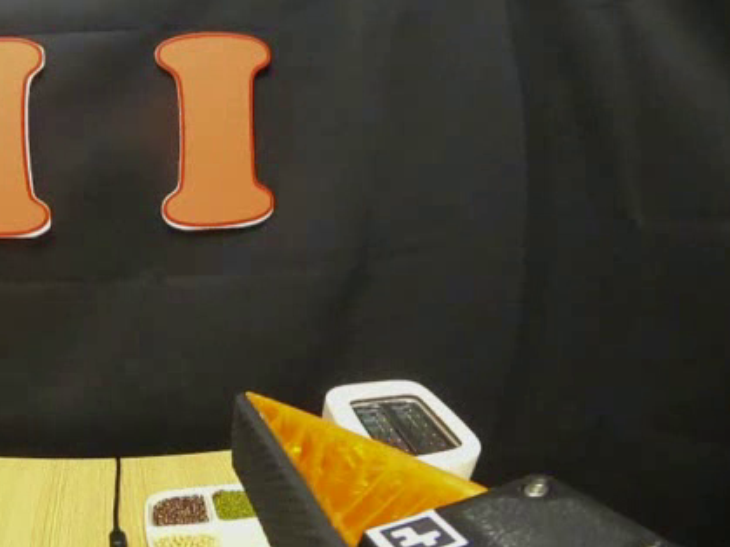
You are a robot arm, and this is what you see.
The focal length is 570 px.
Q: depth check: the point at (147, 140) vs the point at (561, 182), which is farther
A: the point at (561, 182)
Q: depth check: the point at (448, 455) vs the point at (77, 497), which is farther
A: the point at (77, 497)
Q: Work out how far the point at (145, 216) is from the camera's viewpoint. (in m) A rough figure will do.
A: roughly 0.72m
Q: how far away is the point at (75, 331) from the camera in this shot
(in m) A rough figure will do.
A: roughly 0.71m
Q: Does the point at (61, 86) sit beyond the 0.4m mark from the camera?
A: yep
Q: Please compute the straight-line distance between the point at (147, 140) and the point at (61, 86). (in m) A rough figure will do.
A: roughly 0.15m
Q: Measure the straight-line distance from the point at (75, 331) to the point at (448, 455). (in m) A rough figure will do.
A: roughly 0.54m
